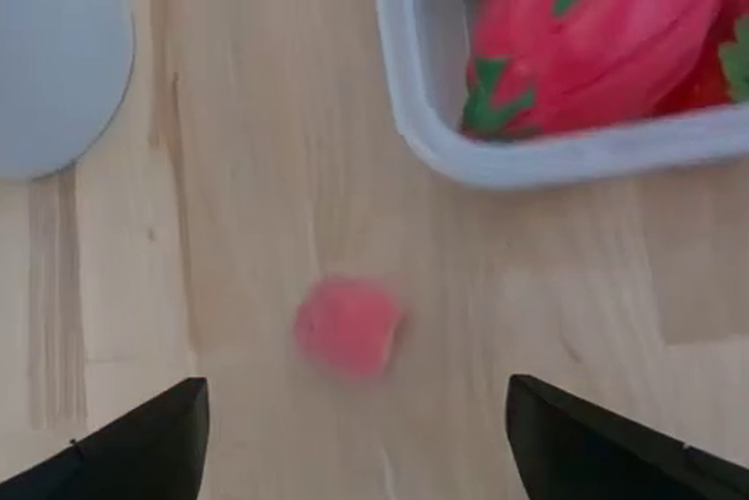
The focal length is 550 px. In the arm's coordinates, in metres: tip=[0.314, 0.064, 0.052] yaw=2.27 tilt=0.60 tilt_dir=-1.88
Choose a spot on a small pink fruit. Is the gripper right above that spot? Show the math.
Small pink fruit: at (345, 325)
Where the gripper would land: (403, 393)
Error right in the picture ~ -0.011 m
Error up in the picture ~ 0.018 m
Picture right, in the arm's axes = (cos(yaw), sin(yaw)) = (cos(2.27), sin(2.27)) = (-0.644, 0.765)
Picture up, in the arm's axes = (-sin(yaw), cos(yaw)) = (-0.765, -0.644)
Move = error right * picture right + error up * picture up = -0.011 * (-0.644, 0.765) + 0.018 * (-0.765, -0.644) = (-0.007, -0.020) m
Target = tip + move = (0.314, 0.064) + (-0.007, -0.020) = (0.307, 0.044) m
Length of the move = sqrt((-0.007)**2 + (-0.020)**2) = 0.021 m
Lined up (within 0.02 m)? 0.021 >= 0.02, so no
